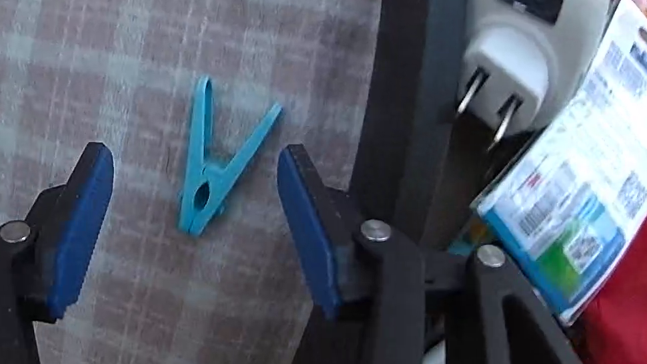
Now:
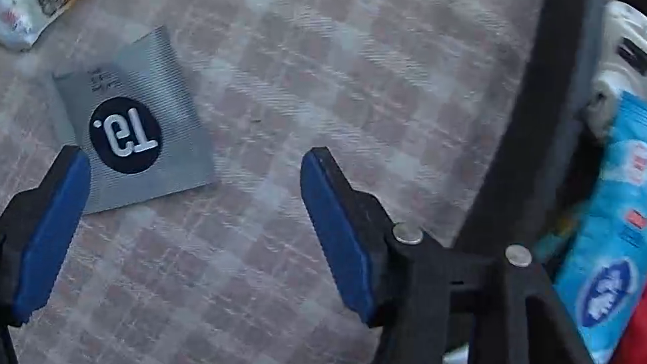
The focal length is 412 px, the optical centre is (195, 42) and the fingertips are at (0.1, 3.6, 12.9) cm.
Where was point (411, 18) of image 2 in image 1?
[194, 22]
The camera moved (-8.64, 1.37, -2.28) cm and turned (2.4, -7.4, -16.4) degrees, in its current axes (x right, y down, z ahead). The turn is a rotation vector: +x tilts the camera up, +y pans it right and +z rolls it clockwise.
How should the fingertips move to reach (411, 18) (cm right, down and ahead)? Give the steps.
In image 1: (194, 22)
Lens distortion: too large to triangulate
Depth ≈ 18.2 cm
Right of the camera ≈ 10.6 cm
Down from the camera ≈ -1.2 cm
Offset = (right, down, depth) - fingertips = (10.6, -1.2, 18.2) - (0.1, 3.6, 12.9) = (10.5, -4.8, 5.3) cm
Would the fingertips close on that exact spot? no
